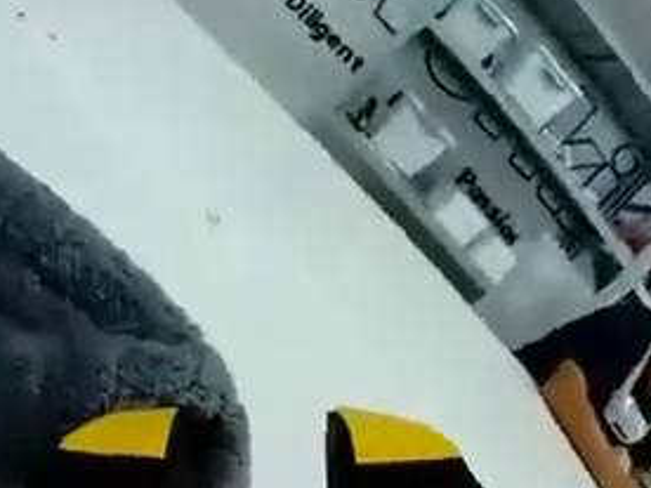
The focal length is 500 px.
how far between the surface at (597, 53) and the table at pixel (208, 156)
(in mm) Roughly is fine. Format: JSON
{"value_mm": 2217}

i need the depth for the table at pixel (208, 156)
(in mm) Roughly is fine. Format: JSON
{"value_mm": 442}

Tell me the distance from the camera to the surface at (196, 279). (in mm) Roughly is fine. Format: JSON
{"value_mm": 293}

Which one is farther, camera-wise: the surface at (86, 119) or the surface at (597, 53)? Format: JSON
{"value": "surface at (597, 53)"}

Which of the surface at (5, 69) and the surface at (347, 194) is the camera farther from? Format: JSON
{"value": "surface at (347, 194)"}

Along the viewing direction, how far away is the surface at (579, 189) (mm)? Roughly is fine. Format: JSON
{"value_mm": 1923}

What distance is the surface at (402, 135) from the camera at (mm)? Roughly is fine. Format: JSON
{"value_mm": 2112}

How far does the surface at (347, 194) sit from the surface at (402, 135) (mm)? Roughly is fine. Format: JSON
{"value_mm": 1394}

